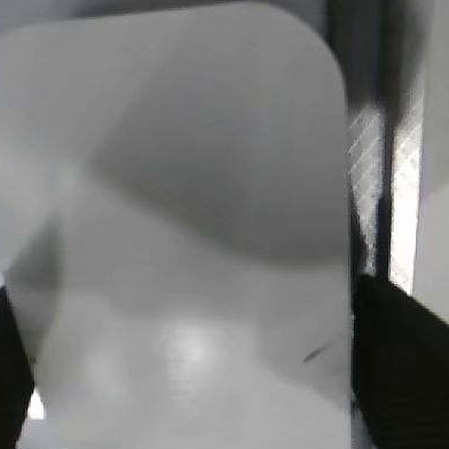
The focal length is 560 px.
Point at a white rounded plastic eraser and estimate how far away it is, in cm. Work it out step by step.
Location: (174, 230)
Edge pixels: (1, 250), (348, 246)
Apparent span = √((348 − 1)² + (250 − 246)²) = 347 px
Physical span ≈ 6.0 cm
Distance from the camera = focal length × physical span ÷ apparent span = 560 × 6.0 ÷ 347 = 9.7 cm
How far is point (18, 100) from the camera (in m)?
0.090
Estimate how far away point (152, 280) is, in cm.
9.7
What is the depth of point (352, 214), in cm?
12.6
